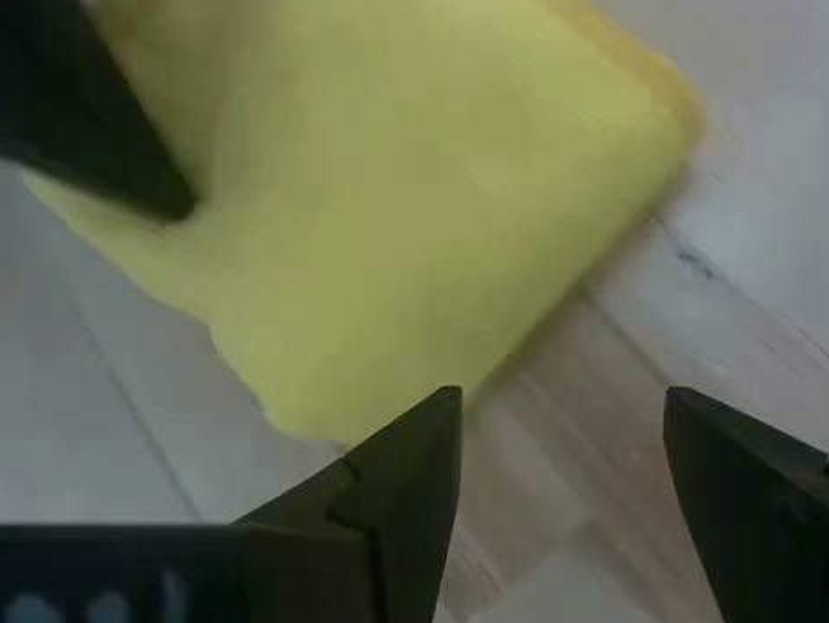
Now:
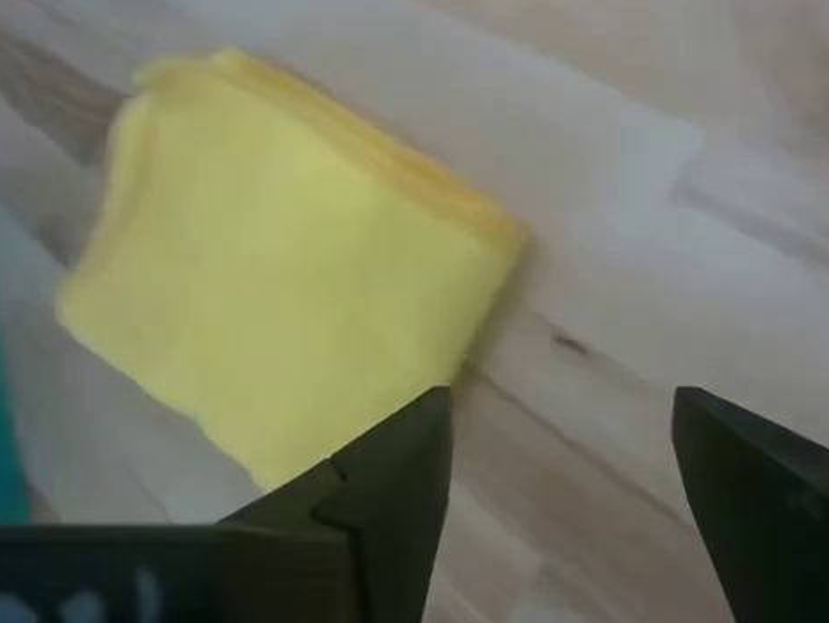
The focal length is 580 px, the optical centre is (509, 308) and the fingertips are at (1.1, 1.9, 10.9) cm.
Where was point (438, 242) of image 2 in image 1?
[604, 92]
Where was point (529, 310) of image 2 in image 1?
[663, 222]
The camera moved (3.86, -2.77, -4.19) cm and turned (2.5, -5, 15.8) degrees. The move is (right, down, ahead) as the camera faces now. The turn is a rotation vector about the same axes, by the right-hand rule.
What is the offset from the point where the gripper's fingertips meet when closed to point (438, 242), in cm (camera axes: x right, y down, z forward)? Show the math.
Same point in image 1: (604, 92)
Lens distortion: small
Corrected for the turn = (604, 92) rotated by (-2.5, 5, -15.8) degrees = (595, 93)
Disparity in x = 595 - 438 = 157 px
Pixels from centre = 595 - 509 = 86 px
Depth = (focal length × move right - pixels from centre × move ahead) / disparity = (580 × 3.86 - 86 × (-4.19)) / 157 = (2238.8 - (-360.34)) / 157 = 2599.14 / 157 = 16.6 cm
Right of the camera = (x - centre x) × depth / focal length = (438 - 509) × 16.6 / 580 = -2.0 cm
Down from the camera = (y - centre y) × depth / focal length = (242 - 308) × 16.6 / 580 = -1.9 cm
Offset = (right, down, depth) - fingertips = (-2.0, -1.9, 16.6) - (1.1, 1.9, 10.9) = (-3.1, -3.8, 5.7) cm
Between the fingers? no
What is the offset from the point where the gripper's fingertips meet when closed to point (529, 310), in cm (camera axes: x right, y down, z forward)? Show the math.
Same point in image 1: (663, 222)
Lens distortion: small
Corrected for the turn = (663, 222) rotated by (-2.5, 5, -15.8) degrees = (690, 199)
Disparity in x = 690 - 529 = 161 px
Pixels from centre = 690 - 509 = 181 px
Depth = (focal length × move right - pixels from centre × move ahead) / disparity = (580 × 3.86 - 181 × (-4.19)) / 161 = (2238.8 - (-758.39)) / 161 = 2997.19 / 161 = 18.6 cm
Right of the camera = (x - centre x) × depth / focal length = (529 - 509) × 18.6 / 580 = 0.6 cm
Down from the camera = (y - centre y) × depth / focal length = (310 - 308) × 18.6 / 580 = 0.1 cm
Offset = (right, down, depth) - fingertips = (0.6, 0.1, 18.6) - (1.1, 1.9, 10.9) = (-0.5, -1.8, 7.7) cm
Between the fingers? no
